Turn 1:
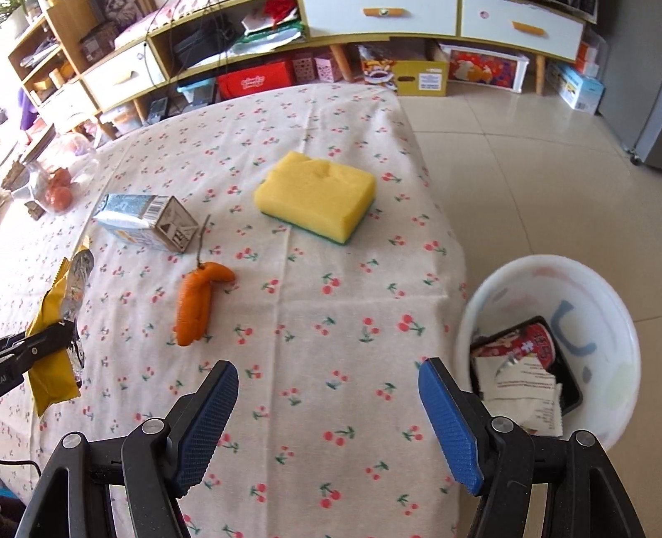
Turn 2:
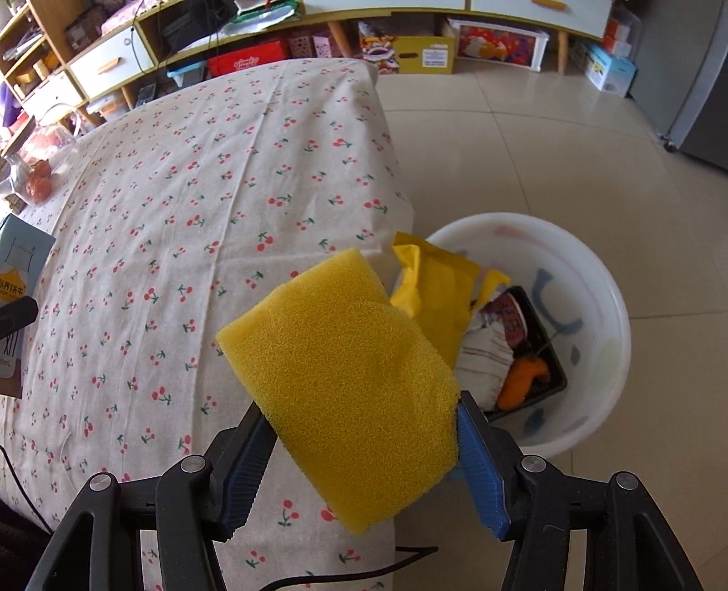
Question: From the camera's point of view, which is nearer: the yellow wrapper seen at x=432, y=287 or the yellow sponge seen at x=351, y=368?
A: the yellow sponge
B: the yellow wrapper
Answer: A

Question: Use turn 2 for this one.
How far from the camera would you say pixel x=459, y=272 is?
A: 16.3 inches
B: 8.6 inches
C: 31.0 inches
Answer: B

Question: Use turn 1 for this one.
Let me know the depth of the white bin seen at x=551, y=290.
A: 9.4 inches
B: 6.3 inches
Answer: A

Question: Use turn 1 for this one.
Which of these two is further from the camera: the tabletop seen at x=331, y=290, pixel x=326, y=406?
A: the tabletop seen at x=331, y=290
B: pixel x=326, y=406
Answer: A

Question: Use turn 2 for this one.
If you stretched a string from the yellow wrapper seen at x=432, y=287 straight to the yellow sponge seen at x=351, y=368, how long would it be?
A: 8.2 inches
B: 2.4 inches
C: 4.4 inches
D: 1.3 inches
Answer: C

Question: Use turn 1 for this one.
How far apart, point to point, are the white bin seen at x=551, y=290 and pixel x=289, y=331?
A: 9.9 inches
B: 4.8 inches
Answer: A

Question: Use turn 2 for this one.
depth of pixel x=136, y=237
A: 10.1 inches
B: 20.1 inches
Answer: A

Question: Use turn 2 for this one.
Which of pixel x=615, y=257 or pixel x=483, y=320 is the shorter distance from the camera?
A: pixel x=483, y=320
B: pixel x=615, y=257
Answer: A

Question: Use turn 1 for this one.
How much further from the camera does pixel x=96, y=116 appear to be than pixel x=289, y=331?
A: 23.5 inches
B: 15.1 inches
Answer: A

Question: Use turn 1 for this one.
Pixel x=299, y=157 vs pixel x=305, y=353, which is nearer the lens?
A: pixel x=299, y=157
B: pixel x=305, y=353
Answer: B

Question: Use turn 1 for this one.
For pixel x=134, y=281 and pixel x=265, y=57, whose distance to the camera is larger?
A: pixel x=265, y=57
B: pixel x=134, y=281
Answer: A

